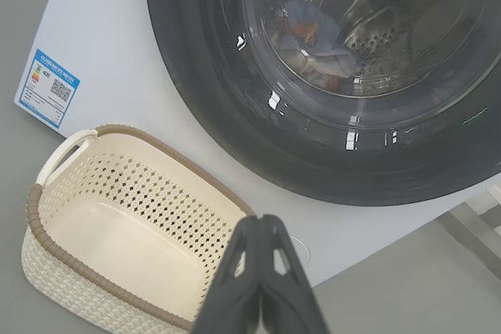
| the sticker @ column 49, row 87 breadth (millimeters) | 69 |
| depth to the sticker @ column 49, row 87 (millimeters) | 507 |
